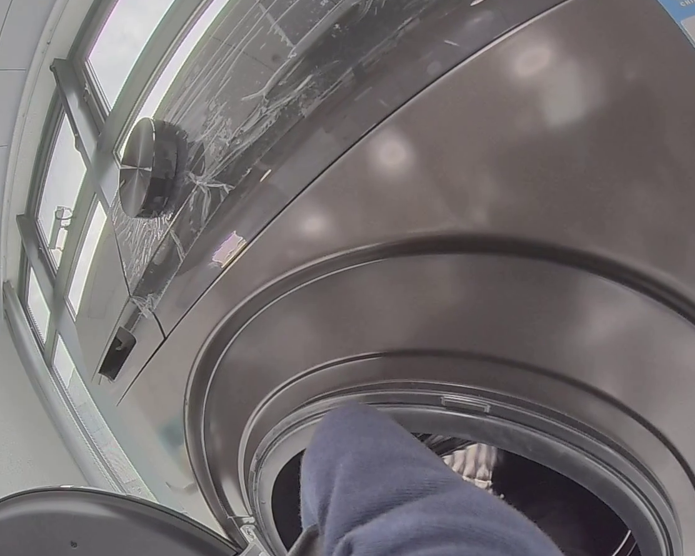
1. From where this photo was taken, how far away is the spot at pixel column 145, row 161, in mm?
167
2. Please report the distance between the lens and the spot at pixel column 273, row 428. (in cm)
19.4
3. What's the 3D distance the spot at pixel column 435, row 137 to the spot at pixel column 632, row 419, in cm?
13.8
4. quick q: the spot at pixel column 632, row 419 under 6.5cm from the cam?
no
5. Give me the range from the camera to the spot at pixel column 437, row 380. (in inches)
5.5
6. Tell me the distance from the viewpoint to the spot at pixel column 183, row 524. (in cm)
23.4
